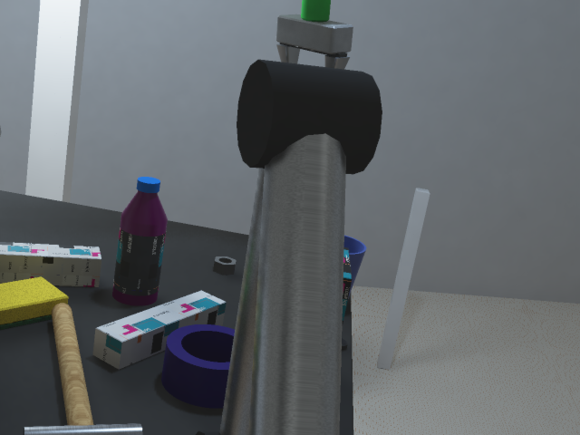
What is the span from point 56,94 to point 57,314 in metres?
1.357

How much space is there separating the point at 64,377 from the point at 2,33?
261.8cm

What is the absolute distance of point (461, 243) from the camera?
393.6 cm

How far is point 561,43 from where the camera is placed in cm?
370.4

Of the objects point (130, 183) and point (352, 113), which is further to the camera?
point (130, 183)

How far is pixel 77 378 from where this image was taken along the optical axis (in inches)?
36.02

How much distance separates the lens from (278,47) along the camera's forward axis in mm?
1416

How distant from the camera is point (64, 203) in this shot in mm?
1503

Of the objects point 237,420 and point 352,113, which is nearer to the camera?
point 352,113

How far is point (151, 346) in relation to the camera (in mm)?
1034

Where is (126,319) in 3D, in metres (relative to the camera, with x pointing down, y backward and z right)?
(0.122, -1.040, -0.196)

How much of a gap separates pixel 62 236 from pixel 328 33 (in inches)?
20.48

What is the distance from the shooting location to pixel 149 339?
102.5 centimetres

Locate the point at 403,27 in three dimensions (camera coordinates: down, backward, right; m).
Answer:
(-0.776, -3.544, 0.465)

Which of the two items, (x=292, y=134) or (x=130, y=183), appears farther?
(x=130, y=183)

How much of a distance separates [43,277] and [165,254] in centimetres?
23.3

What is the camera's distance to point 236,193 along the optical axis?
3.644 m
